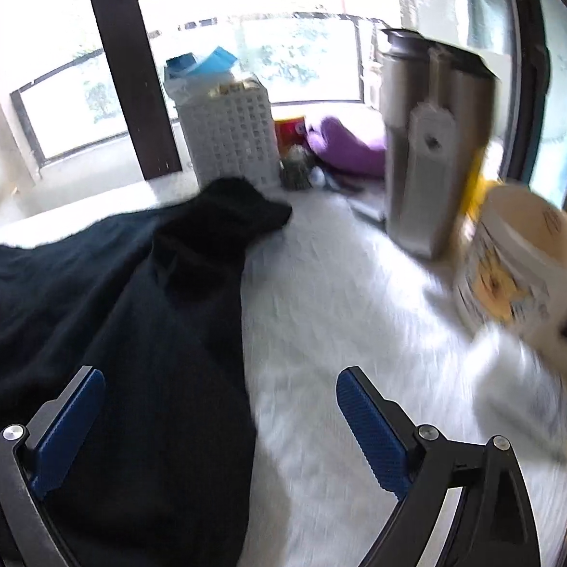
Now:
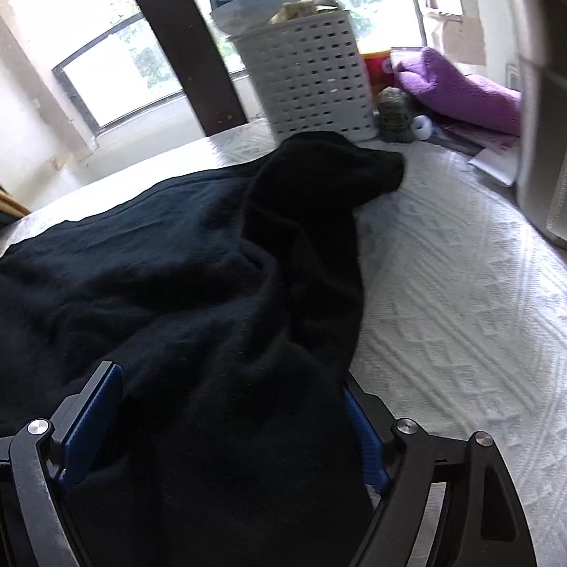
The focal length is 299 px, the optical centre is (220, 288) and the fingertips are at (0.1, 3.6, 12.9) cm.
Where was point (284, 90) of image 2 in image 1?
[210, 149]
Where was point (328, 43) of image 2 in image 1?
[247, 114]
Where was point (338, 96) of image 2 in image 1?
[251, 154]
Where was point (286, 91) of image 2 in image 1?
[211, 150]
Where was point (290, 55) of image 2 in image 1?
[218, 123]
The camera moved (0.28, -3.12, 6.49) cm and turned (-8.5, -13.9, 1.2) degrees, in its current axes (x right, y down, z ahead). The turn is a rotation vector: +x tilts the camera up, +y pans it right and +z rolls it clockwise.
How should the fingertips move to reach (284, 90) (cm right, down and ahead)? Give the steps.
In image 1: (210, 149)
Lens distortion: too large to triangulate
Estimated depth ≈ 18.8 cm
Right of the camera ≈ 4.9 cm
Down from the camera ≈ -15.2 cm
Offset = (right, down, depth) − fingertips = (4.9, -15.2, 18.8) − (0.1, 3.6, 12.9) = (4.8, -18.8, 5.9) cm
Between the fingers? no
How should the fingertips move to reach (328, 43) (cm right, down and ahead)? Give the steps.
In image 1: (247, 114)
Lens distortion: too large to triangulate
Estimated depth ≈ 14.7 cm
Right of the camera ≈ 7.6 cm
Down from the camera ≈ -17.4 cm
Offset = (right, down, depth) − fingertips = (7.6, -17.4, 14.7) − (0.1, 3.6, 12.9) = (7.5, -21.0, 1.8) cm
Between the fingers? no
